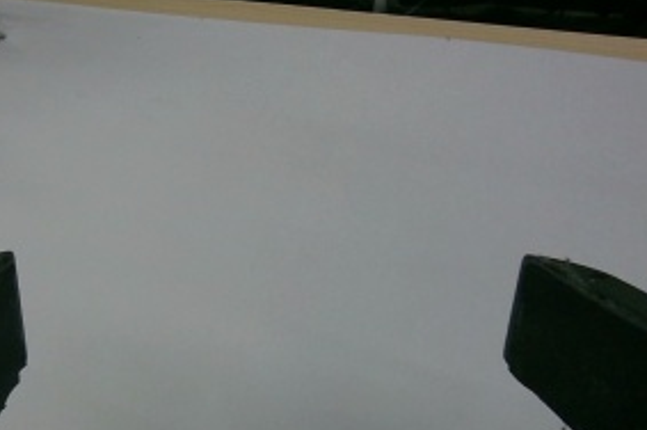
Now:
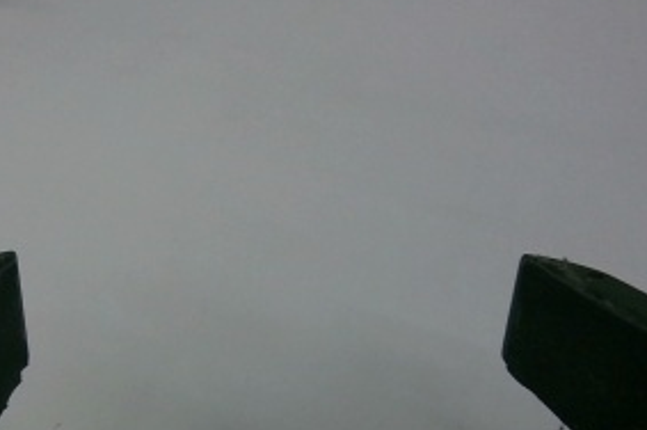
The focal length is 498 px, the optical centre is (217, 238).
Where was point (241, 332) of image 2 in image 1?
[225, 382]
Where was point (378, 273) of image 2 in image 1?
[346, 325]
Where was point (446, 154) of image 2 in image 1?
[407, 213]
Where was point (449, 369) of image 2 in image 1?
[407, 413]
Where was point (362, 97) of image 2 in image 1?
[333, 159]
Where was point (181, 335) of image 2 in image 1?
[172, 385]
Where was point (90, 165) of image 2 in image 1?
[87, 226]
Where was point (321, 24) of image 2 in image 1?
[296, 89]
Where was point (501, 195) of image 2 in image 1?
[455, 252]
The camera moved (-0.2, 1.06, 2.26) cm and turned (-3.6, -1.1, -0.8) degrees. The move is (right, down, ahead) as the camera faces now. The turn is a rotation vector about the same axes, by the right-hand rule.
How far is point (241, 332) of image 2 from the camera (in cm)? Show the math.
In image 1: (225, 382)
Lens distortion: small
Corrected for the turn = (225, 382) rotated by (3.6, 1.1, 0.8) degrees = (233, 349)
Shift in y = 349 − 332 = 17 px
Pixels from centre = 349 − 238 = 111 px
Depth = (focal length × move down − pixels from centre × move ahead) ÷ shift = (498 × 1.06 − 111 × 2.26) ÷ 17 = (527.88 − 250.86) ÷ 17 = 277.02 ÷ 17 = 16.3 cm
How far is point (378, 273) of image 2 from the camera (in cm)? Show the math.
In image 1: (346, 325)
Lens distortion: small
Corrected for the turn = (346, 325) rotated by (3.6, 1.1, 0.8) degrees = (354, 295)
Shift in x = 354 − 378 = -24 px
Pixels from centre = 354 − 217 = 137 px
Depth = (focal length × move right − pixels from centre × move ahead) ÷ shift = (498 × (-0.2) − 137 × 2.26) ÷ (-24) = (-99.6 − 309.62) ÷ (-24) = -409.22 ÷ (-24) = 17.1 cm
